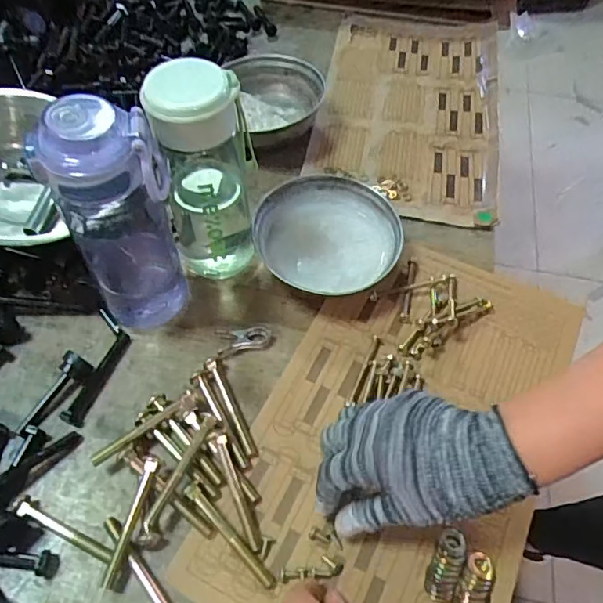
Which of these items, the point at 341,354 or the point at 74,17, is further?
the point at 74,17

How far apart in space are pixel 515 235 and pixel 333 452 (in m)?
1.324

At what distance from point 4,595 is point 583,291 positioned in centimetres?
150.0

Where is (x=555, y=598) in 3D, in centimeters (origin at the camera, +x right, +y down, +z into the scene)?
(49.7, 58.2, 105.4)

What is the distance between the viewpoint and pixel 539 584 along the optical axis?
1069mm

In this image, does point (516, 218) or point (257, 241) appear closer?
point (257, 241)

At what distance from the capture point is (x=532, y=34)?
2.372 meters

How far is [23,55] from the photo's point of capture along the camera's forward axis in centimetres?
66.9

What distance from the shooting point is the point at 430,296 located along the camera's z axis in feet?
1.752

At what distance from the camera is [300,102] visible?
2.261ft

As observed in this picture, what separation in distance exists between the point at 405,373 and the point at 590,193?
61.57 inches

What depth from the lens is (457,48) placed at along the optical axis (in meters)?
0.786

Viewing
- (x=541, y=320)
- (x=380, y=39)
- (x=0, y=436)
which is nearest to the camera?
(x=0, y=436)

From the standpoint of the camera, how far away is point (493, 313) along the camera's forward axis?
0.523m

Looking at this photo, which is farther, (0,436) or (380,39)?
(380,39)

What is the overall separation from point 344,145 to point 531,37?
2.175 metres

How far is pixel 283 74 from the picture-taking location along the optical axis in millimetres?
692

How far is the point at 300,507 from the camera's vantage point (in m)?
0.426

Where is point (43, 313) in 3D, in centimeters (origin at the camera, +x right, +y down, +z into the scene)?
(-25.6, 1.2, 53.4)

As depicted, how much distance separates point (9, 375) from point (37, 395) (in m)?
0.037

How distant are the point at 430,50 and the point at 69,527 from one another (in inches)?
29.69

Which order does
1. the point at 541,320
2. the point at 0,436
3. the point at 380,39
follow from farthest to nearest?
the point at 380,39, the point at 541,320, the point at 0,436

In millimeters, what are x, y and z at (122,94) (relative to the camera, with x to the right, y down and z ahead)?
(-227, -262, 682)
